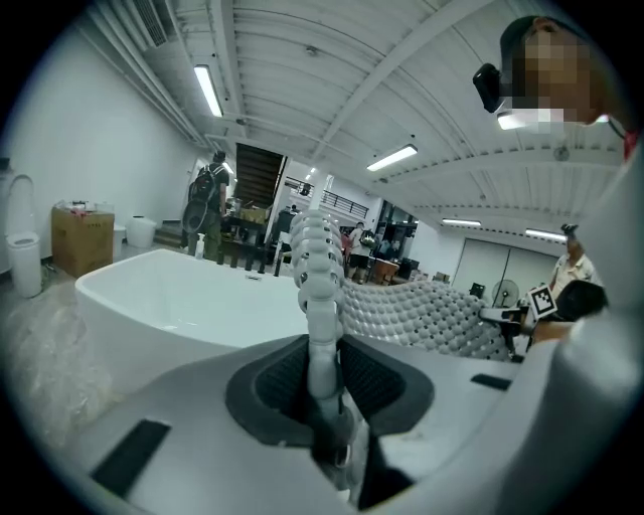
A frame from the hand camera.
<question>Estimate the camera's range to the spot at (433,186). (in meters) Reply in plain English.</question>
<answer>The camera sees the spot at (433,186) at a depth of 2.98 m.</answer>
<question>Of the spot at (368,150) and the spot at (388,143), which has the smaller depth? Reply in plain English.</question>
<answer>Depth-wise, of the spot at (368,150) and the spot at (388,143), the nearer is the spot at (388,143).</answer>
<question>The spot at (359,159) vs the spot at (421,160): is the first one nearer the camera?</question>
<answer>no</answer>
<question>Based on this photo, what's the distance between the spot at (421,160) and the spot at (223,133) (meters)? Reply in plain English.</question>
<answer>As the crow flies, the spot at (421,160) to the spot at (223,133) is 4.39 m.</answer>
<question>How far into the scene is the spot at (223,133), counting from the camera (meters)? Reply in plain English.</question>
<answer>Relative to the camera, the spot at (223,133) sits at a depth of 2.58 m.</answer>
